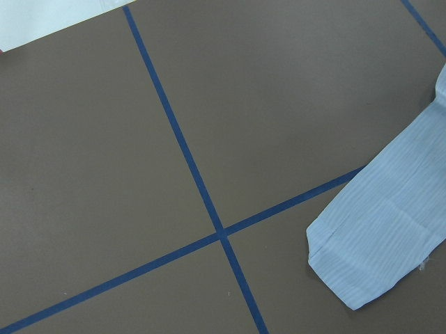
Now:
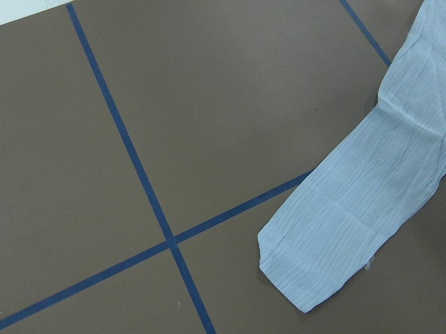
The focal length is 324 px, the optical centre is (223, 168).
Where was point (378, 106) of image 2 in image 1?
[436, 101]
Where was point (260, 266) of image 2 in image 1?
[309, 261]
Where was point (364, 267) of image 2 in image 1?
[418, 267]
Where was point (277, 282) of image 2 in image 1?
[325, 278]
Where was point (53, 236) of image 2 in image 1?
[111, 225]
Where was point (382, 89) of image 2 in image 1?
[440, 83]
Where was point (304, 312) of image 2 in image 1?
[353, 309]
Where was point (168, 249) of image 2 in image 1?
[219, 241]
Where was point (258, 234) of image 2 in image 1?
[307, 229]
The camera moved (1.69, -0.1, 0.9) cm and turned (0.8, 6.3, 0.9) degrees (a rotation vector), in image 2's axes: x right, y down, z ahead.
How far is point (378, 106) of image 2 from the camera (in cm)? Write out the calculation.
Match in image 1: (436, 101)
Lens distortion: small
With the camera's turn undone = (436, 101) rotated by (-0.8, -6.3, -0.9) degrees = (387, 107)
Shift in x = 387 - 378 = 9 px, too small to triangulate
Estimated depth ≈ 46.4 cm
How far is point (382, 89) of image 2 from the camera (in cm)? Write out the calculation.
Match in image 1: (440, 83)
Lens distortion: small
With the camera's turn undone = (440, 83) rotated by (-0.8, -6.3, -0.9) degrees = (390, 90)
Shift in x = 390 - 382 = 8 px, too small to triangulate
Estimated depth ≈ 47.4 cm
